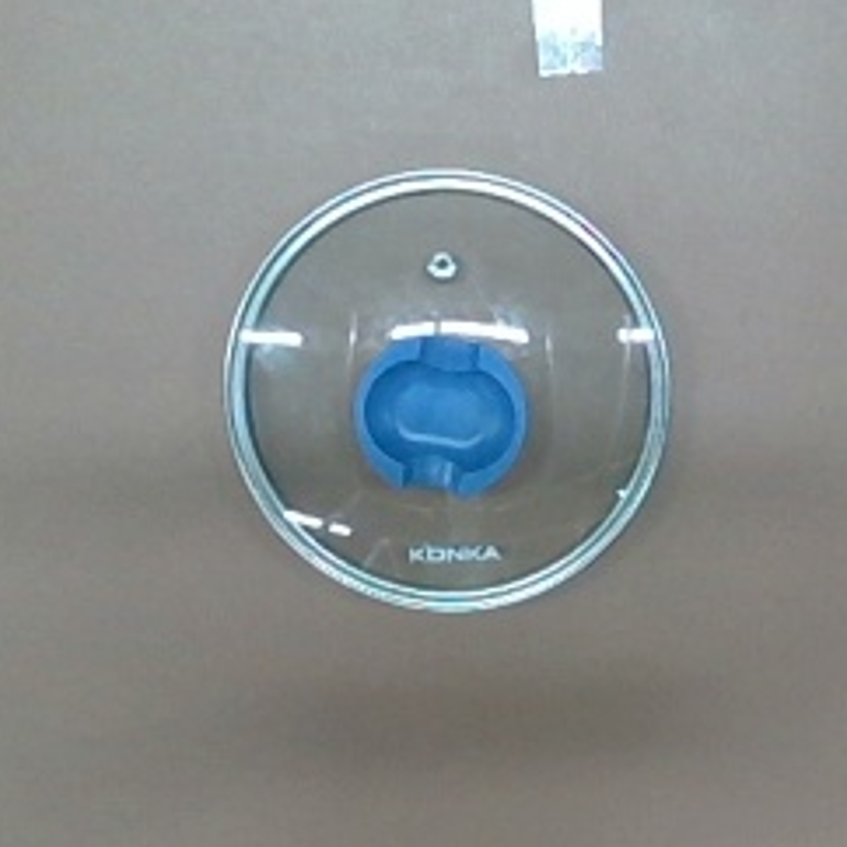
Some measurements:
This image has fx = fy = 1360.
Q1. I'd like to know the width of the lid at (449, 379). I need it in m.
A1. Around 0.168 meters

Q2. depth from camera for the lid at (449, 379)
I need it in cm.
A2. Around 46.7 centimeters

